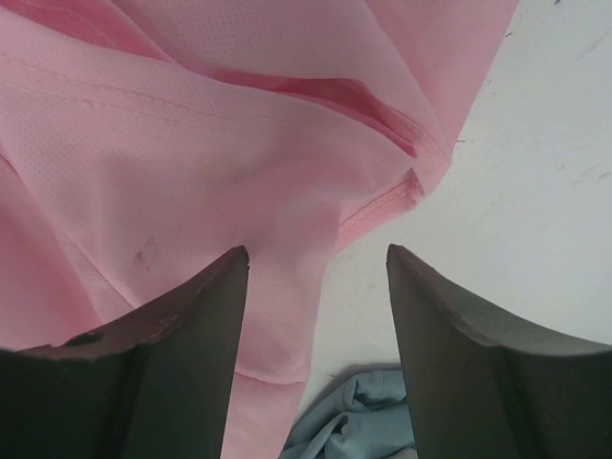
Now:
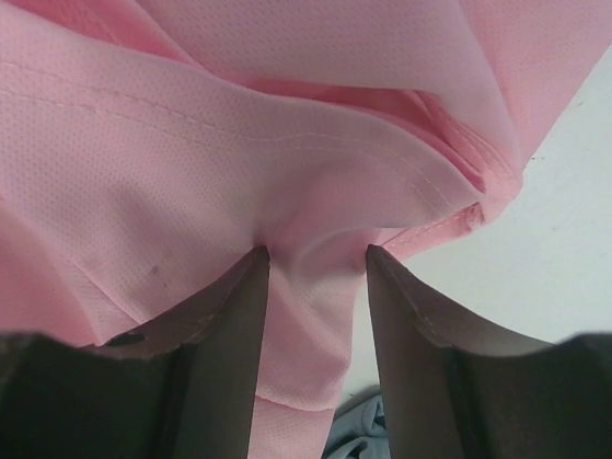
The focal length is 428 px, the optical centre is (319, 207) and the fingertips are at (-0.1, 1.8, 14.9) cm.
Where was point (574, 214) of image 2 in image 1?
[508, 190]
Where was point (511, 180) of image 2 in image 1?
[439, 154]
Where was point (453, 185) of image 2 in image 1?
[395, 160]
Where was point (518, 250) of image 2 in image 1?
[464, 224]
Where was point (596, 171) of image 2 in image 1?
[519, 151]
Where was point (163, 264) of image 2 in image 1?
[146, 250]
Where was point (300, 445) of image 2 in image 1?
[271, 414]
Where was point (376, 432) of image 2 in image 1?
[356, 407]
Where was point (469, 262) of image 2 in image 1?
[422, 236]
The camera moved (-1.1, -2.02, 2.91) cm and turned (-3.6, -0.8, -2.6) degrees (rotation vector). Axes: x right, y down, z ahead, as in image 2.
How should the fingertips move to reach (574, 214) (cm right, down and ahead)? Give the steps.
Match in image 1: (508, 190)
Lens distortion: small
Without the rotation = (508, 190) rotated by (3.6, 0.8, 2.6) degrees = (517, 172)
Shift in x = 517 − 574 = -57 px
Pixels from centre = 517 − 319 = 198 px
Depth = (focal length × move right − pixels from centre × move ahead) ÷ shift = (428 × (-1.1) − 198 × 2.91) ÷ (-57) = (-470.8 − 576.18) ÷ (-57) = -1046.98 ÷ (-57) = 18.4 cm
Right of the camera = (x − centre x) × depth ÷ focal length = (574 − 319) × 18.4 ÷ 428 = 11.0 cm
Down from the camera = (y − centre y) × depth ÷ focal length = (214 − 207) × 18.4 ÷ 428 = 0.3 cm
Offset = (right, down, depth) − fingertips = (11.0, 0.3, 18.4) − (-0.1, 1.8, 14.9) = (11.1, -1.5, 3.5) cm
Between the fingers? no
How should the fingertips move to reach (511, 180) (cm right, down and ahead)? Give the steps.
Match in image 1: (439, 154)
Lens distortion: small
Without the rotation = (439, 154) rotated by (3.6, 0.8, 2.6) degrees = (450, 132)
Shift in x = 450 − 511 = -61 px
Pixels from centre = 450 − 319 = 131 px
Depth = (focal length × move right − pixels from centre × move ahead) ÷ shift = (428 × (-1.1) − 131 × 2.91) ÷ (-61) = (-470.8 − 381.21) ÷ (-61) = -852.01 ÷ (-61) = 14.0 cm
Right of the camera = (x − centre x) × depth ÷ focal length = (511 − 319) × 14.0 ÷ 428 = 6.3 cm
Down from the camera = (y − centre y) × depth ÷ focal length = (180 − 207) × 14.0 ÷ 428 = -0.9 cm
Offset = (right, down, depth) − fingertips = (6.3, -0.9, 14.0) − (-0.1, 1.8, 14.9) = (6.4, -2.7, -0.9) cm
Between the fingers? no
